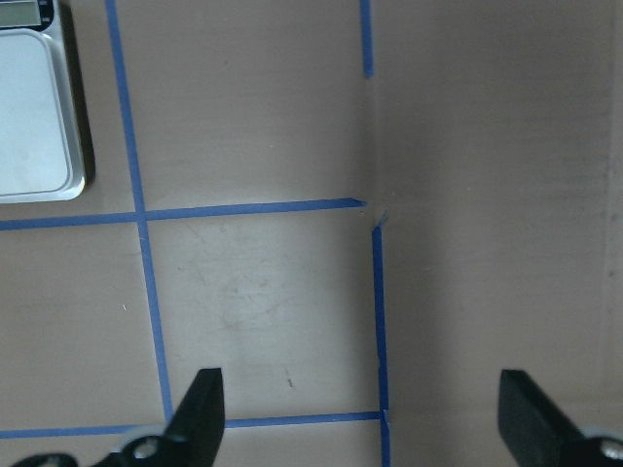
Question: What's the depth to point x=589, y=335?
(1) 0.29 m
(2) 0.18 m
(3) 0.49 m
Answer: 3

Question: What's the depth to point x=240, y=260?
(1) 0.77 m
(2) 0.46 m
Answer: 2

Question: What's the depth to point x=132, y=159?
(1) 0.75 m
(2) 1.26 m
(3) 0.44 m
Answer: 3

Question: What's the depth to point x=567, y=346?
(1) 0.26 m
(2) 0.49 m
Answer: 2

Question: What's the depth to point x=576, y=123?
(1) 0.88 m
(2) 0.11 m
(3) 0.23 m
(4) 0.45 m
Answer: 4

Question: What's the depth to point x=271, y=155?
(1) 0.45 m
(2) 2.11 m
(3) 0.97 m
(4) 4.59 m
Answer: 1

